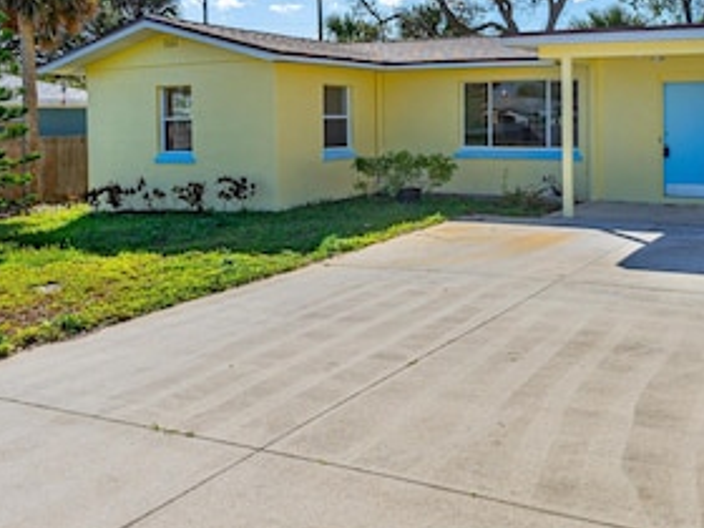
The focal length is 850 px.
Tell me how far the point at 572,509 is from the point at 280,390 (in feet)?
7.50

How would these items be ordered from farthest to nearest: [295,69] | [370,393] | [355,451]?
[295,69], [370,393], [355,451]

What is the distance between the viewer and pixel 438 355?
5954 millimetres

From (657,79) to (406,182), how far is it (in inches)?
194

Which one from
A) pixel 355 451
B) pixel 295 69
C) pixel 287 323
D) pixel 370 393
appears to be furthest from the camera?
pixel 295 69

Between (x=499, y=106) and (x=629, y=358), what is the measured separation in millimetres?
10529

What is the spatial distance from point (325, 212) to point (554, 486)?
35.0 ft

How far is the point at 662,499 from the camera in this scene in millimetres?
3632

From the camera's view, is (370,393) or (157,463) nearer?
(157,463)

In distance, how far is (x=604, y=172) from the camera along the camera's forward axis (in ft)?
46.5

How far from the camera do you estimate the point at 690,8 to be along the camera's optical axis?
27.1 meters

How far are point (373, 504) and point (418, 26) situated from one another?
31.0m

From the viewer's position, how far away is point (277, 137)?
1446 cm

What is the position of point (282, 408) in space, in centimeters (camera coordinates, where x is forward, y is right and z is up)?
(510, -38, -82)

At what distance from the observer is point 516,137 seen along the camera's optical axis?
1538 cm

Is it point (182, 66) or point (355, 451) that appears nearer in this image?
point (355, 451)

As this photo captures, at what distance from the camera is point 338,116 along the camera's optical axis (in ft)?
52.8

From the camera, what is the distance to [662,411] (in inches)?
182

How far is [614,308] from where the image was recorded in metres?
6.95

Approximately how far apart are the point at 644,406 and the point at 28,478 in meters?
3.19

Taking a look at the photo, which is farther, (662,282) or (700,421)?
(662,282)

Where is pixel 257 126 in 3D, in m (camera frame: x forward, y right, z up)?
(14.65, -1.55, 2.35)

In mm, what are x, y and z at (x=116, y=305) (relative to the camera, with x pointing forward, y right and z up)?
(7975, -2047, -345)
